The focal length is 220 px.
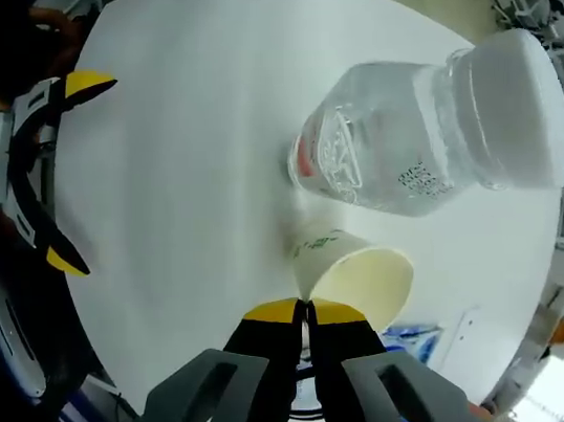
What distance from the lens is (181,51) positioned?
0.166 metres

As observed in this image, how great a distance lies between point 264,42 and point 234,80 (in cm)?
5.2

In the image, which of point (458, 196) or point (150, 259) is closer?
point (150, 259)

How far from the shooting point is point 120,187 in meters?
0.180

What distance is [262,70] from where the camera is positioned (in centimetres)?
17.8

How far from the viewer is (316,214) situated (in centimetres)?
20.1

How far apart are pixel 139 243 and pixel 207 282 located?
3.13 inches

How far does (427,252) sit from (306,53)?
260 millimetres

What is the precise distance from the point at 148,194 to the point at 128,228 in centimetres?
4.5

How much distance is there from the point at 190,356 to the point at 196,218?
0.176 metres

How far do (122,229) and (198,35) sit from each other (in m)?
0.216

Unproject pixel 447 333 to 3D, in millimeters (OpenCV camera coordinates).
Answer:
(265, 212, 250)

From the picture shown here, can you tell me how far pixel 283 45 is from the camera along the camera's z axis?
0.575ft

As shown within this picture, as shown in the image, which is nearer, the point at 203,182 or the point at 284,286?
the point at 203,182

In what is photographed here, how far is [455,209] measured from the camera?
21.8cm

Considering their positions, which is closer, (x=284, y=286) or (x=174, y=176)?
(x=174, y=176)

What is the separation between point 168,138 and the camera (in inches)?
7.06

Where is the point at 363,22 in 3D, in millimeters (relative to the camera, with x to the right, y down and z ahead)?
(89, -221, 176)

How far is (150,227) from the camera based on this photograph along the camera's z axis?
189 millimetres

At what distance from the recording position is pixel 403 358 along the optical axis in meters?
0.054

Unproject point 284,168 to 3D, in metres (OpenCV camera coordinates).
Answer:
(0.002, -0.038, 0.194)
